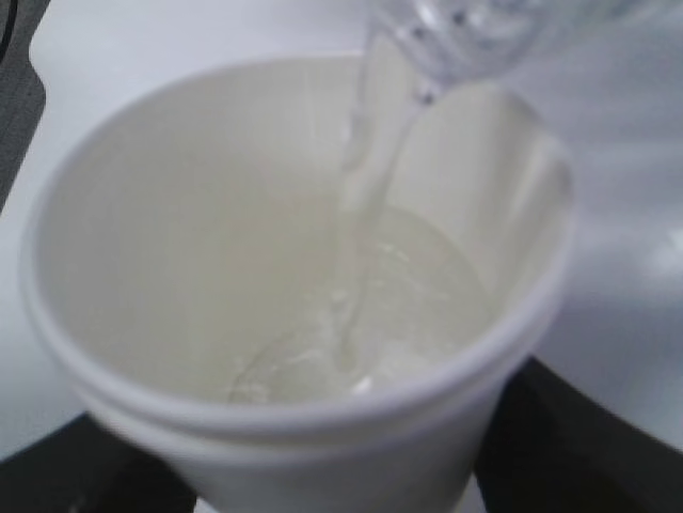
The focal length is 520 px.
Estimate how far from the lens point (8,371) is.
Looks like 0.175 metres.
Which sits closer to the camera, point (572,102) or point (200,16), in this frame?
Point (572,102) sits closer.
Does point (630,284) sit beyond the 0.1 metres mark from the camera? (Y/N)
Y.
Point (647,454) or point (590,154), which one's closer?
Point (647,454) is nearer the lens.
